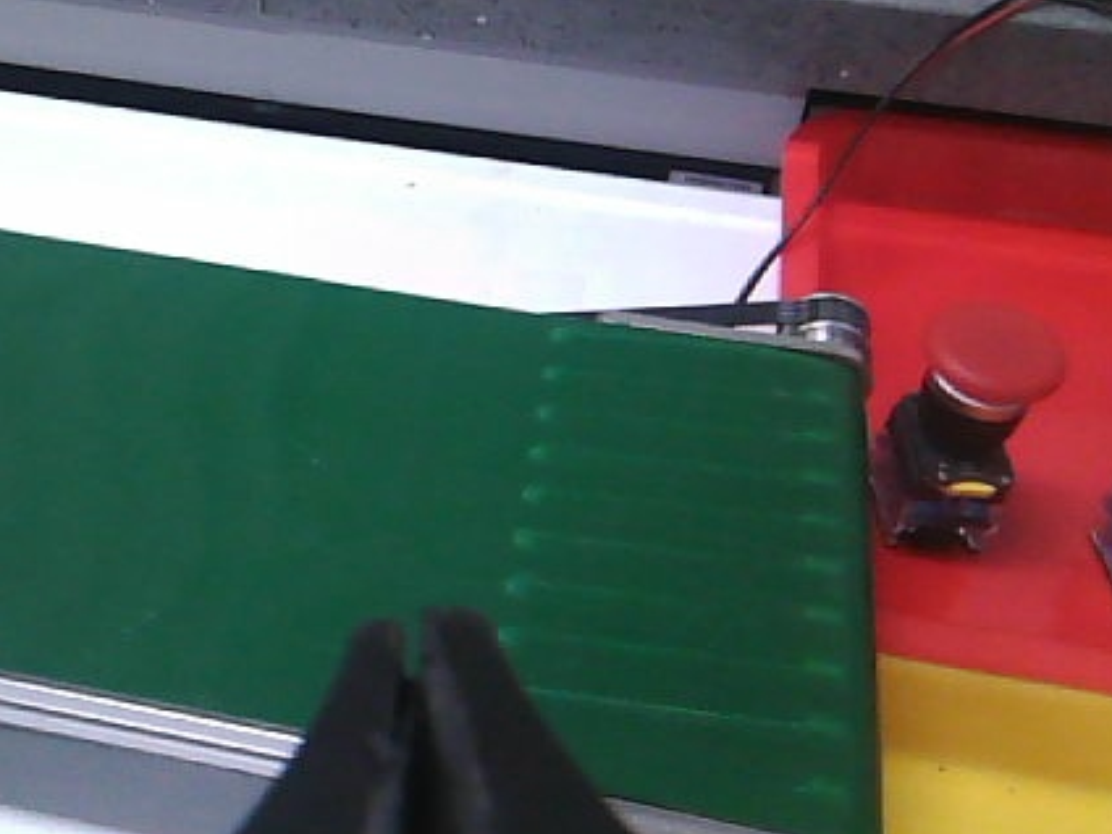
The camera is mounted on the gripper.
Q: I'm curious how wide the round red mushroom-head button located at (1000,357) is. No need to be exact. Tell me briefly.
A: Maybe 36 millimetres.
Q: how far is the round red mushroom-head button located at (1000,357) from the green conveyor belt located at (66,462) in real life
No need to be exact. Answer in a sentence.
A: They're about 258 millimetres apart.
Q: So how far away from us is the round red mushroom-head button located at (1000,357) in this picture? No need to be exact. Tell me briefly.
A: 361 millimetres or so.
